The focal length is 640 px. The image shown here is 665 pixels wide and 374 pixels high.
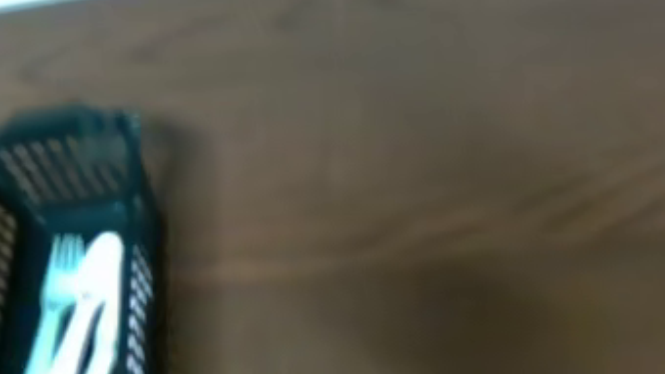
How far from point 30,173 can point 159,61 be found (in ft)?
0.56

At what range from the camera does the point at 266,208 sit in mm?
455

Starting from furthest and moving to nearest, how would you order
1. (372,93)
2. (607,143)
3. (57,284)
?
(372,93), (607,143), (57,284)

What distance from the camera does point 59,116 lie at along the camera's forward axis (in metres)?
0.41

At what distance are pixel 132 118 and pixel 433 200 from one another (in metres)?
0.21

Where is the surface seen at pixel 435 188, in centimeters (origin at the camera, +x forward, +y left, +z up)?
(45.2, -7.2, -0.2)

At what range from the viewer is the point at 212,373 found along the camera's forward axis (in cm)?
38.6

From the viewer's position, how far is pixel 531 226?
1.398 feet

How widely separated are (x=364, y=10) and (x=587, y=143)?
8.85 inches

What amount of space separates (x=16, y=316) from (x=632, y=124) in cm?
45.3

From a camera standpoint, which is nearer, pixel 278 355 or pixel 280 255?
pixel 278 355

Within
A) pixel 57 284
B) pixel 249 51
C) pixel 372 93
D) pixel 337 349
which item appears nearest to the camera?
pixel 337 349

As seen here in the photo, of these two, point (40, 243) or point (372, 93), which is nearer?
point (40, 243)

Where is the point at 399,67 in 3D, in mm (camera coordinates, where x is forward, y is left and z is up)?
(524, -54, 96)

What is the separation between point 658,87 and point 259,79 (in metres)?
0.31

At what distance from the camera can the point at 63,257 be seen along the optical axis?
1.446 ft

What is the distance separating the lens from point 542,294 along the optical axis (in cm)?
39.7

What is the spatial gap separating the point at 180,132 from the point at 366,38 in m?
0.18

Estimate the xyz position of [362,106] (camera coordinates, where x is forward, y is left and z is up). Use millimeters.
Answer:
(504, -23, 62)

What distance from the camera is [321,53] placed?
543mm

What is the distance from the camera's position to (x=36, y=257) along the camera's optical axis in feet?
1.45

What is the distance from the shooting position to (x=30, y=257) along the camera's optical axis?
1.454 ft

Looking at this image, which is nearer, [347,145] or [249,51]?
[347,145]
